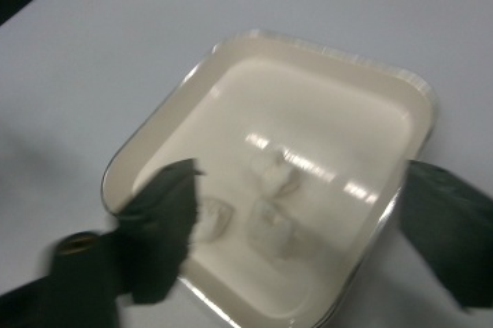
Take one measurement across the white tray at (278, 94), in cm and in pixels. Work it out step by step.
True size ≈ 15.7 cm
Edges: (190, 286), (335, 51)
Apparent size = √((335 − 190)² + (286 − 51)²) = 276 px
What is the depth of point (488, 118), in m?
0.16
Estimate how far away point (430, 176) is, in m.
0.08
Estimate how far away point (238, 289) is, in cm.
14.4
